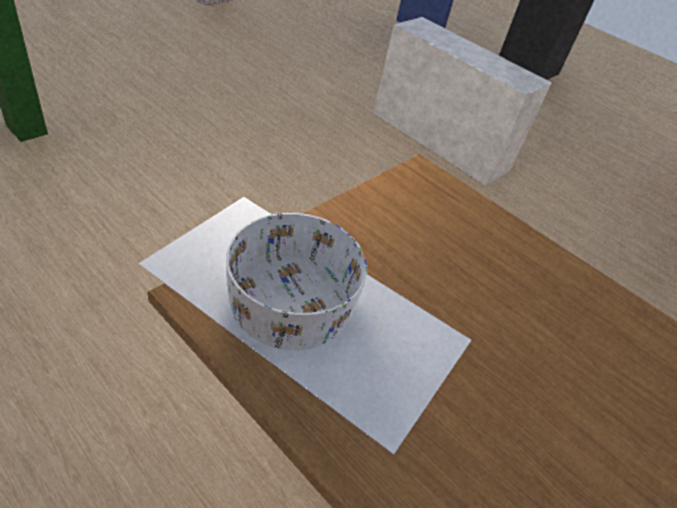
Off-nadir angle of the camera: 46°
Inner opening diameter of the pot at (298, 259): 21.5 centimetres
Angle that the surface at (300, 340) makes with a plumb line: 6°
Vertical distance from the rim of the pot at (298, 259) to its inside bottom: 9.6 centimetres
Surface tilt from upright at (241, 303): 3°
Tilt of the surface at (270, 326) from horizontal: 87°
